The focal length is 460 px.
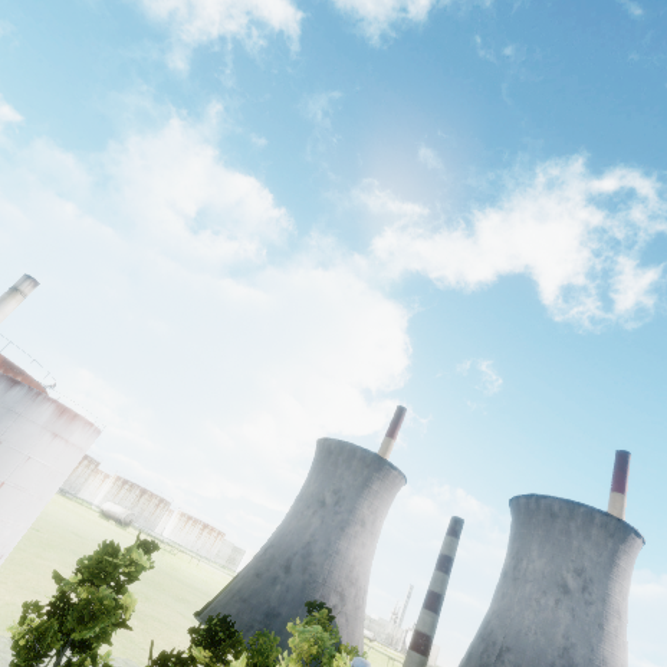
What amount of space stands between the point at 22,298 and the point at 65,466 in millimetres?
18413

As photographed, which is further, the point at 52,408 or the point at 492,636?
the point at 492,636

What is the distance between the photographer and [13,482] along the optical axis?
155 feet

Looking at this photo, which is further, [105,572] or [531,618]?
[531,618]

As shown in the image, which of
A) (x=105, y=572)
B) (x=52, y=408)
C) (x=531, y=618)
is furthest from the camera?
(x=531, y=618)

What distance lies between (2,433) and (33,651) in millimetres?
32772

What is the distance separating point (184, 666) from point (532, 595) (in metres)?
74.6

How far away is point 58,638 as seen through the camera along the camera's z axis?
2215 cm

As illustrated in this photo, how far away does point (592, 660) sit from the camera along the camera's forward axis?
67.4 m

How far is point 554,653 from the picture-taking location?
224 ft

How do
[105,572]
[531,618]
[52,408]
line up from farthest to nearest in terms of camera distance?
[531,618] > [52,408] > [105,572]

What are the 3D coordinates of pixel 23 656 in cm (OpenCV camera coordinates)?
(-1339, 1417, 2110)

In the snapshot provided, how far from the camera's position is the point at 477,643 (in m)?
77.3

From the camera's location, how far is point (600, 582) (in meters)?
74.1

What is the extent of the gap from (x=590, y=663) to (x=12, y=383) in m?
87.0

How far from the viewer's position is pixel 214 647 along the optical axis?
21.8 m

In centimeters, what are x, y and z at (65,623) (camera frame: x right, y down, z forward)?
(-1207, 1327, 2189)

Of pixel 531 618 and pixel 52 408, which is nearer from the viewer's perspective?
pixel 52 408

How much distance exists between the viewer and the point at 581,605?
72.1 m

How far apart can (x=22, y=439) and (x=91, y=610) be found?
104ft

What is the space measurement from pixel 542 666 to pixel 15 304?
85.0 metres

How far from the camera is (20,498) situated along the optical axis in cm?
4797

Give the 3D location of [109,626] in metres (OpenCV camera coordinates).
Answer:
(-10.42, 13.90, 22.53)
